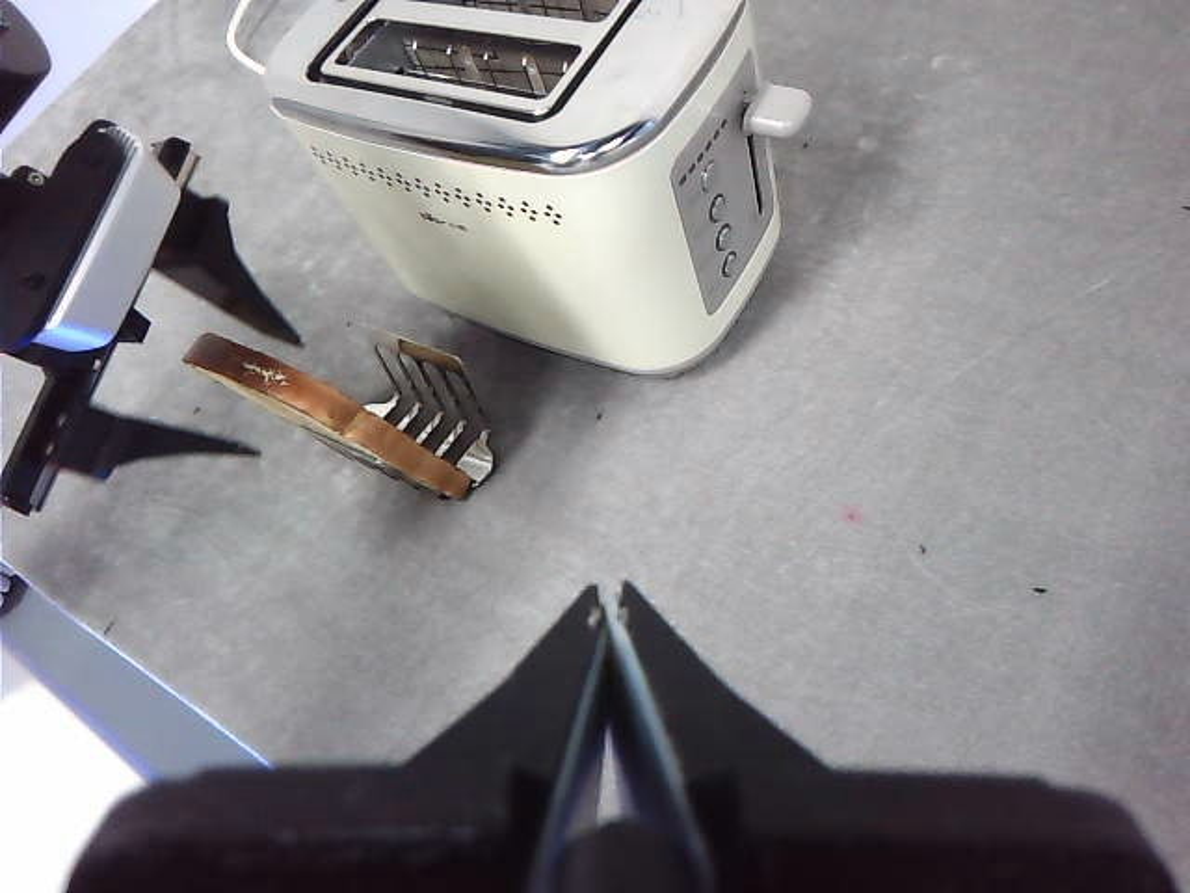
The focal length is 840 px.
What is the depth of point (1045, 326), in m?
0.451
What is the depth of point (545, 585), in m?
0.456
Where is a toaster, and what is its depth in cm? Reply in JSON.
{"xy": [551, 162], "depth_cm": 35.5}
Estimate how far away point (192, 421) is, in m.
0.589
